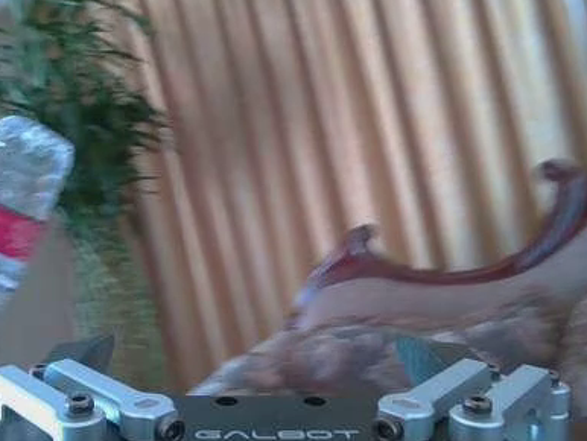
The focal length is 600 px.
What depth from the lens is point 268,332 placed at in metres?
2.762

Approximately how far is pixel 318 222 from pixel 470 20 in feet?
3.242

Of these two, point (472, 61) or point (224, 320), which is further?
point (224, 320)

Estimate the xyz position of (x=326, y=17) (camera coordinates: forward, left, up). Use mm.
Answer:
(2417, -130, 823)

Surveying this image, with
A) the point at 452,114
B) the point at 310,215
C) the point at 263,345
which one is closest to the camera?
the point at 263,345

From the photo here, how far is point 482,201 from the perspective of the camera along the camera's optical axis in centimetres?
228.0

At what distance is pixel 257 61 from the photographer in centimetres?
258.1

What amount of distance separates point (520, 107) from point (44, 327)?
2378 mm

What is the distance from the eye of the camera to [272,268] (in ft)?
8.957

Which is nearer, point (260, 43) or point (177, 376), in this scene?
point (260, 43)

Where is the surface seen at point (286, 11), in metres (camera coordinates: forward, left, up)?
(2.484, 0.031, 0.877)

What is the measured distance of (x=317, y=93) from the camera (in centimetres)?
249.2

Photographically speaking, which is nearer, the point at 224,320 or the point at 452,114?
the point at 452,114

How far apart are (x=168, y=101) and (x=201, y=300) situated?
98.1 centimetres

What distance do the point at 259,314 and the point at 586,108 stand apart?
1.561m

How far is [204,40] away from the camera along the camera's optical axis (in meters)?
2.671

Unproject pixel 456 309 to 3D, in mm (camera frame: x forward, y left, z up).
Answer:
(1698, -445, -244)

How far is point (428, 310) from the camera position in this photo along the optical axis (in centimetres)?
174.7

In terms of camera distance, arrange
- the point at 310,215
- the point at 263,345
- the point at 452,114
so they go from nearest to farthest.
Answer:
1. the point at 263,345
2. the point at 452,114
3. the point at 310,215

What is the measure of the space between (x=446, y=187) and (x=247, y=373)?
3.592ft

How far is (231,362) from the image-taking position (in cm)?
175.9

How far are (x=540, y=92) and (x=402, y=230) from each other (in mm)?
705

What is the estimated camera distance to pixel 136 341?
2.263m
